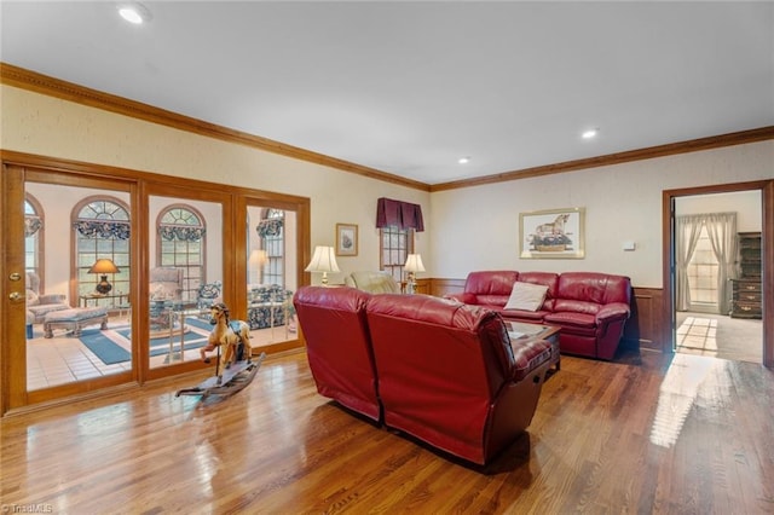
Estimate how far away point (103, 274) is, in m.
3.250
